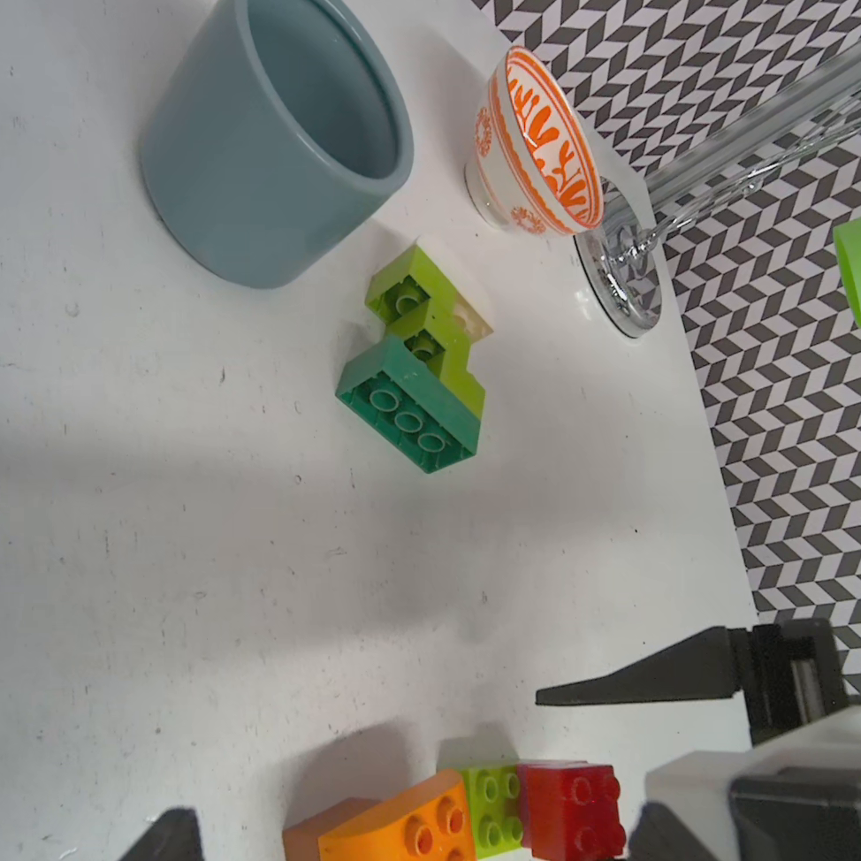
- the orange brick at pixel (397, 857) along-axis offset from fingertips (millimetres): 55
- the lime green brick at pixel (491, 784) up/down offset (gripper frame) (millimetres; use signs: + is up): -115
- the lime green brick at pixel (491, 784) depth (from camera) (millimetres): 233
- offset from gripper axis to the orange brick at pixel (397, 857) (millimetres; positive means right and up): 3, -95
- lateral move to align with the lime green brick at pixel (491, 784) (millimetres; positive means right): 40
